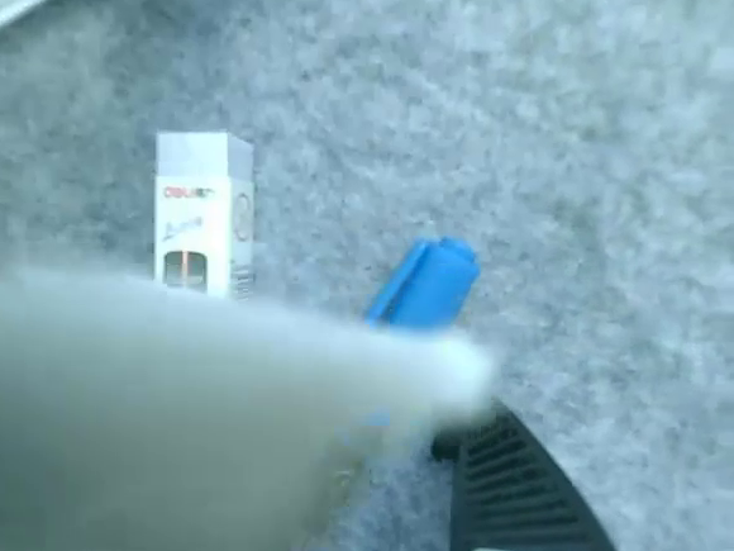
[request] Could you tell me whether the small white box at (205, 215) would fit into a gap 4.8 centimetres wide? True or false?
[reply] true
